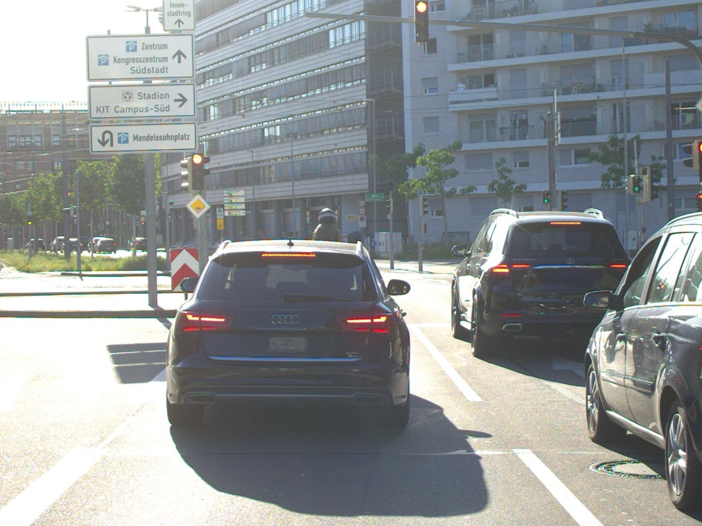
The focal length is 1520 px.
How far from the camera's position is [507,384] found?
15100mm

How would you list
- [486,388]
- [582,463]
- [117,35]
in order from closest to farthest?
1. [582,463]
2. [486,388]
3. [117,35]

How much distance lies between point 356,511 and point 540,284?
9460 mm

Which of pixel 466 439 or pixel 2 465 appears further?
pixel 466 439

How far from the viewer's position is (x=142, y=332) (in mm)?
22127

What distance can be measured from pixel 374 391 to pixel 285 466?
1128 mm

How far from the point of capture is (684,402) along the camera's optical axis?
8525 mm

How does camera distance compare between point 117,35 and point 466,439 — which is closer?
point 466,439

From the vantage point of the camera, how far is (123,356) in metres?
18.5

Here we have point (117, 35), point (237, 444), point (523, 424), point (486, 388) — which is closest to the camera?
point (237, 444)

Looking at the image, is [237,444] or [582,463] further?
[237,444]

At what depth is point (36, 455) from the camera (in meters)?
10.4

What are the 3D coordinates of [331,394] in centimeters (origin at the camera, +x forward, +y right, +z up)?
(1055, -13, -91)

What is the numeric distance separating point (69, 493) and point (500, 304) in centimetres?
937

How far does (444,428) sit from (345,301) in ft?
5.28

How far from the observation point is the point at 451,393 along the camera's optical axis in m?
14.3

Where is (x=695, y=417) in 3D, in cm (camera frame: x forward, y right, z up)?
(793, 180, -80)

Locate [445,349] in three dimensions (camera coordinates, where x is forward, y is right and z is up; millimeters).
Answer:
(18929, 1179, -1071)

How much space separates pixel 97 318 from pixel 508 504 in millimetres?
17943

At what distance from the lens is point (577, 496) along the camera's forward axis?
870 centimetres

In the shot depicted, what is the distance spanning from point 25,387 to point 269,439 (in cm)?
500

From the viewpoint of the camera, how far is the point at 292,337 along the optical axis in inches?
418

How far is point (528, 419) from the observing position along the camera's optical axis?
12227mm
